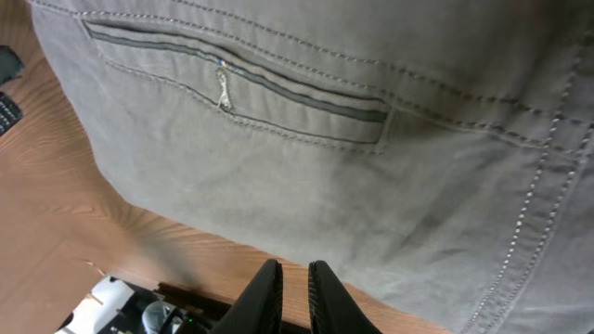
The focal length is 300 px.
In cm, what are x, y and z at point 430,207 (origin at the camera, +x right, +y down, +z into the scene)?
(5.5, 1.7, 12.1)

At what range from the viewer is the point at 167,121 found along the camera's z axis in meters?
0.160

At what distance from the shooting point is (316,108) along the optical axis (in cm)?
11.6

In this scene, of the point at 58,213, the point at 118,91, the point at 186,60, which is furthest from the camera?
the point at 58,213

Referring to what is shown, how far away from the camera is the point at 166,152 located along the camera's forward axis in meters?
0.179

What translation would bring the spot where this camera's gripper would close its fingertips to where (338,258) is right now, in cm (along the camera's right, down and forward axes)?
(2.5, 1.8, 7.8)

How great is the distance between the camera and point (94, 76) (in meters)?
0.166

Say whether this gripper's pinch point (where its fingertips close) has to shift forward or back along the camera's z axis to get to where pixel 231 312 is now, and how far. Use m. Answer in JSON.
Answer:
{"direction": "back", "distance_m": 0.033}

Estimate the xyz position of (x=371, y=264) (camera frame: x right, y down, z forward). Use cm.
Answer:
(4.2, 5.4, 16.2)

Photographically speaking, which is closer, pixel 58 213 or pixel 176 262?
pixel 176 262

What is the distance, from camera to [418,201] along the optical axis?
0.400 ft

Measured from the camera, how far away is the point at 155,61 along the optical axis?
5.37 inches

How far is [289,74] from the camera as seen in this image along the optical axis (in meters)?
0.113

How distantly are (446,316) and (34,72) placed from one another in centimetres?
36.3

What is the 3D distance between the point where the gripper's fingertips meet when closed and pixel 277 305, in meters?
0.010

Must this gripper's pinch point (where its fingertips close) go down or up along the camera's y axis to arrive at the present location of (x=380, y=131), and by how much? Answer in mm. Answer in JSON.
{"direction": "up", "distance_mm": 47}

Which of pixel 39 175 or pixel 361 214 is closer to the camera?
pixel 361 214

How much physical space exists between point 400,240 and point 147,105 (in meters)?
0.146

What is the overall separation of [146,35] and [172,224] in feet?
0.825

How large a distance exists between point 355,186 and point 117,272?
0.776 m

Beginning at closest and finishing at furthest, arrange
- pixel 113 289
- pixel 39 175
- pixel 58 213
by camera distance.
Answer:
pixel 39 175
pixel 58 213
pixel 113 289

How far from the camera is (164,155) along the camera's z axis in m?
0.182

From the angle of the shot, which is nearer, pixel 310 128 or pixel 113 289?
pixel 310 128

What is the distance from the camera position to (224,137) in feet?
0.494

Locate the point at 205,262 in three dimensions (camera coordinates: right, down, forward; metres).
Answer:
(-0.108, 0.118, 0.367)

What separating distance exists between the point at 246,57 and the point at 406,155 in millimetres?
71

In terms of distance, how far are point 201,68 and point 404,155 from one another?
0.296 feet
